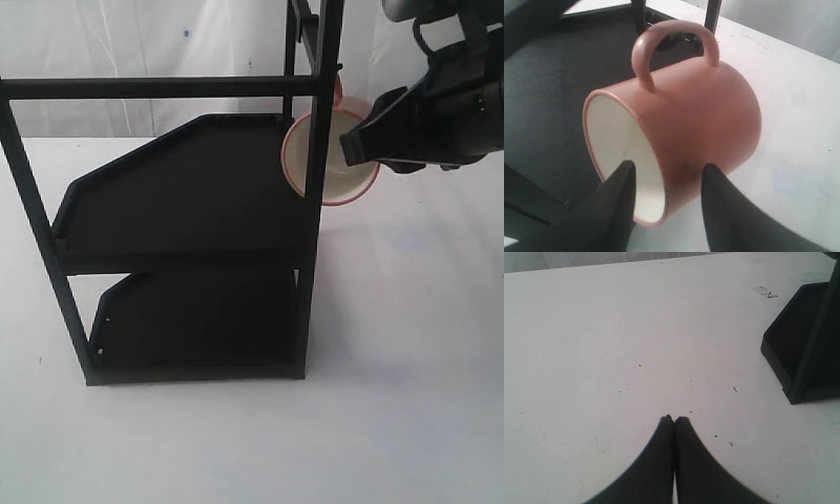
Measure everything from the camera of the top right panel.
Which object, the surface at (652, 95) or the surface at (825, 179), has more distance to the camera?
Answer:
The surface at (825, 179).
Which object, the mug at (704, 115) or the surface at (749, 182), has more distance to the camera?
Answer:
The surface at (749, 182).
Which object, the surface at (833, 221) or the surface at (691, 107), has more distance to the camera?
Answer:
The surface at (833, 221).
